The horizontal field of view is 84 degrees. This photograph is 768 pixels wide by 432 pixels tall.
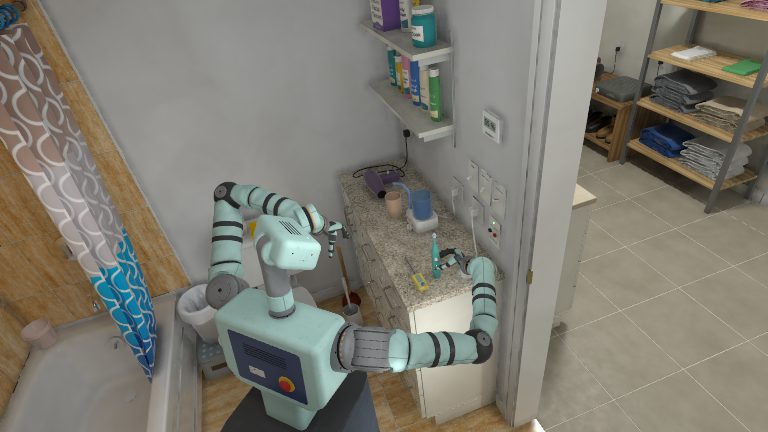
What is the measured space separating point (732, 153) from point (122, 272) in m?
3.406

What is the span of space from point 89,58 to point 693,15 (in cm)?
365.7

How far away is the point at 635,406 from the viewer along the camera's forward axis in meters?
1.970

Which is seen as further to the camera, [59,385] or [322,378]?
[59,385]

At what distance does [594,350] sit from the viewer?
2.224m

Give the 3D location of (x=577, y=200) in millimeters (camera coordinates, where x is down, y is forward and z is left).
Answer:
(-68, 1886, -850)

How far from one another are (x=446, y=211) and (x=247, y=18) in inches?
45.78

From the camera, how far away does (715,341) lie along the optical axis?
2.182 meters

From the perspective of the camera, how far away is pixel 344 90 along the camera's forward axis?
206.5cm

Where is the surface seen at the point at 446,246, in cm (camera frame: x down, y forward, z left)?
(12.2, 171.7, -25.0)

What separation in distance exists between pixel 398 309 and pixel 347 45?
119.7 centimetres

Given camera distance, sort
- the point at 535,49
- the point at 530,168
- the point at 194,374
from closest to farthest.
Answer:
the point at 535,49 → the point at 530,168 → the point at 194,374

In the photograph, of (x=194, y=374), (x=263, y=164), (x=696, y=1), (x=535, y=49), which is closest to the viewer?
(x=535, y=49)

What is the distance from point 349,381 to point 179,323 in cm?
143.6

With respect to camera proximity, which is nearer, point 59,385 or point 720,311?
point 59,385

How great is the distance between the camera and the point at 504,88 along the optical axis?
3.988 ft

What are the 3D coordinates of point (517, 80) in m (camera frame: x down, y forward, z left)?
(-0.361, 1.144, -0.356)

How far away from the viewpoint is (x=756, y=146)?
2.901m

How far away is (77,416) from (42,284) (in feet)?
2.273

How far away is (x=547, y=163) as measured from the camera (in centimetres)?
114.6

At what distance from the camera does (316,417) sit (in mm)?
1197

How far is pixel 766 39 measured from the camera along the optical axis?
8.748 ft

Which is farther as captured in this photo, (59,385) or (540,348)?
(59,385)
